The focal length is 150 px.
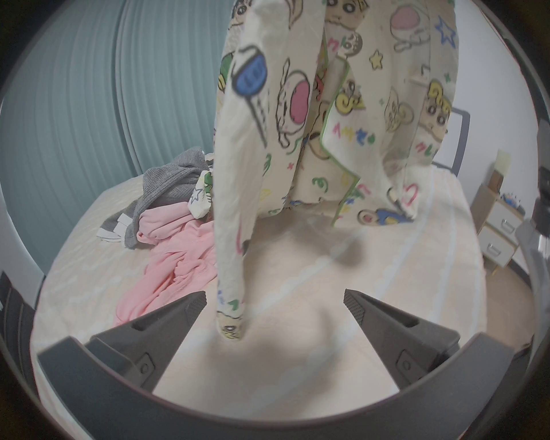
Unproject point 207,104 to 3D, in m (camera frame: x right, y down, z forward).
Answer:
(-0.591, -1.015, 1.020)

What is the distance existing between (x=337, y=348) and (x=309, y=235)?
156mm

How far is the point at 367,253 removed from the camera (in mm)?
183

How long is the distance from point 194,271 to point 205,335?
74 millimetres

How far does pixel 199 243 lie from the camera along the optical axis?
7.21 inches

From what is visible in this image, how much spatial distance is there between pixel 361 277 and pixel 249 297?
0.434ft

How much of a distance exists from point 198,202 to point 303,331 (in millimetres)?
208

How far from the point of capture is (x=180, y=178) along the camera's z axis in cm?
20.6

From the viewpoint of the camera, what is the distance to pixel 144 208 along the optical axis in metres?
0.171

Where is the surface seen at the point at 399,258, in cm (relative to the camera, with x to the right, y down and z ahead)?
(17.7, 5.4, 16.8)

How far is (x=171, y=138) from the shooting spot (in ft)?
3.226

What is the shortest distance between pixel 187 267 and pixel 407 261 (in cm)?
29.0

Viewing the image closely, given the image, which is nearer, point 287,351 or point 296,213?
point 287,351

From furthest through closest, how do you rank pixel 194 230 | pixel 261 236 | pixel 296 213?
pixel 296 213 → pixel 261 236 → pixel 194 230

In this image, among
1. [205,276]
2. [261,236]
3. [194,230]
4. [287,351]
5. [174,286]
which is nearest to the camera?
[287,351]

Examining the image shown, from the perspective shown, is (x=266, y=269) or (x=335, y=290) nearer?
(x=335, y=290)

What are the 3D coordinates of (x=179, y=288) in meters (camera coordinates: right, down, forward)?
(-0.107, 0.076, 0.139)

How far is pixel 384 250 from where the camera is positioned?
18.4 centimetres

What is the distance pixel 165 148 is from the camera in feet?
3.233

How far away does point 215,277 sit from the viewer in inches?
6.61

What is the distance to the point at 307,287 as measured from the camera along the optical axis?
15.3 centimetres

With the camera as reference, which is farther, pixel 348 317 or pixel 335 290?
pixel 335 290

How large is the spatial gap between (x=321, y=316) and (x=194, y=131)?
1489mm
